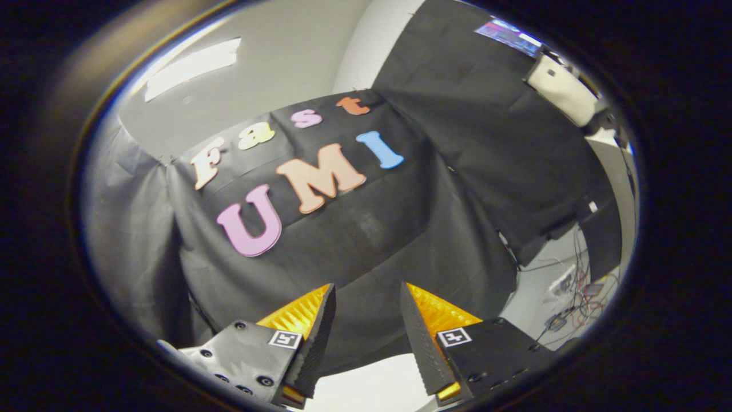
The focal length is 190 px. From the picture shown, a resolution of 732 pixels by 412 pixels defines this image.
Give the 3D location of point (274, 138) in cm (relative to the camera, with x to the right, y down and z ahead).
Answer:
(-53.7, -48.4, 87.3)

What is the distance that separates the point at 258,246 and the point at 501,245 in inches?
47.83

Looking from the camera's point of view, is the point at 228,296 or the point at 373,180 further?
the point at 373,180

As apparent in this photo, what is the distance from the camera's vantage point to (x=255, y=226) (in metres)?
0.69

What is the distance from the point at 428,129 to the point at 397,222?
805 mm

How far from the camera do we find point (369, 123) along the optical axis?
1.06m

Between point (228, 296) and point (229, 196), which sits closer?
point (228, 296)

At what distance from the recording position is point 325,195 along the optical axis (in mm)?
781

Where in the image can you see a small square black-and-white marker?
[285, 339]

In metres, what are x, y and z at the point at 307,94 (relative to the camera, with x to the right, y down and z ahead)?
(-0.848, -1.871, 1.953)

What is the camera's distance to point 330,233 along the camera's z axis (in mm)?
734

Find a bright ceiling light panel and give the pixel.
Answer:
[191,66]

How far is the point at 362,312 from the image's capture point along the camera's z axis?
2.032ft

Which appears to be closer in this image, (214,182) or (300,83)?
(214,182)

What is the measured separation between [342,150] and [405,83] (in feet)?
2.75

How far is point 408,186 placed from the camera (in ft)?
2.96

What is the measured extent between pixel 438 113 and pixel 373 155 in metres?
0.58

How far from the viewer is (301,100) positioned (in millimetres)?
2002

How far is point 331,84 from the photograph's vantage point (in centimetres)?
201.5
